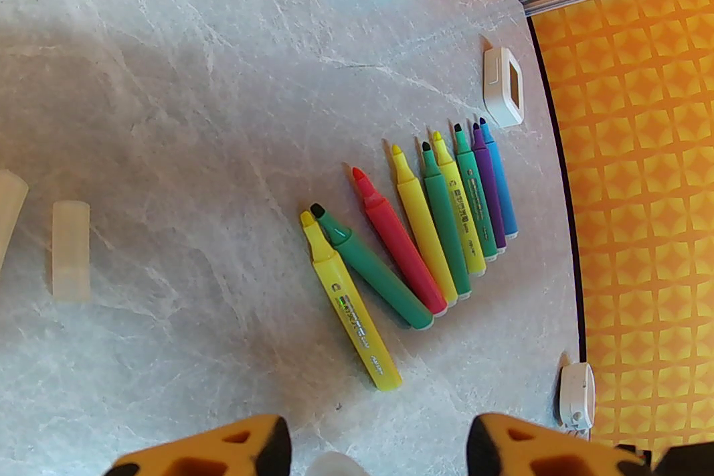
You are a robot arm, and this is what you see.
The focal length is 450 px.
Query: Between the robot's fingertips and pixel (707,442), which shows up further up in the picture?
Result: the robot's fingertips
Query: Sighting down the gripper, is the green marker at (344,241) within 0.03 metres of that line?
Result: no
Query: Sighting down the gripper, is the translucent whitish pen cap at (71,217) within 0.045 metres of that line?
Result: no
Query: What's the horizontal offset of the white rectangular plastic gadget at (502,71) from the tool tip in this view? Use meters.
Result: 0.165 metres right
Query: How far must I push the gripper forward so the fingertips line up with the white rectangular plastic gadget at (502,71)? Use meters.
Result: approximately 0.397 metres
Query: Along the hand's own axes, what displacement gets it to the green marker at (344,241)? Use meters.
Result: 0.001 metres left, then 0.046 metres down, then 0.147 metres forward
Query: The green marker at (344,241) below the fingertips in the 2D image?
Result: no
